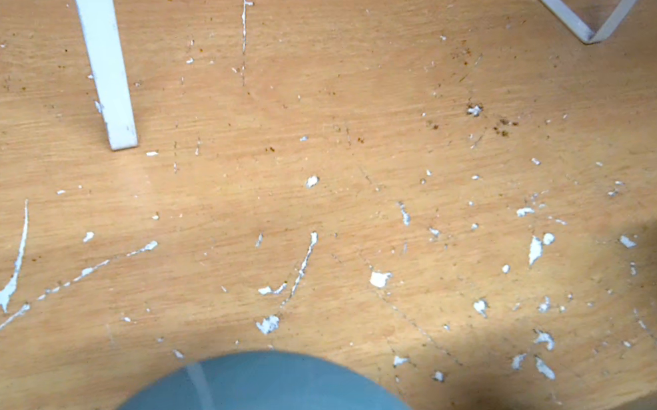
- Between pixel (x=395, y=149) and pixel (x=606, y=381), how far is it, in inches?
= 4.8
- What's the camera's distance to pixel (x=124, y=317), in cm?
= 15.0
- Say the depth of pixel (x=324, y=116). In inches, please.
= 9.1
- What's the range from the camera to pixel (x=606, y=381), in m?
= 0.181
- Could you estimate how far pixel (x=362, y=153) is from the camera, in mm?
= 223
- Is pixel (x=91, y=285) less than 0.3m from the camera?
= Yep
